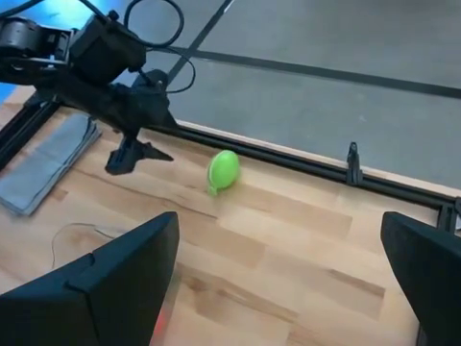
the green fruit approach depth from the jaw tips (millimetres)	404
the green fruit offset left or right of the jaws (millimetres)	71 left
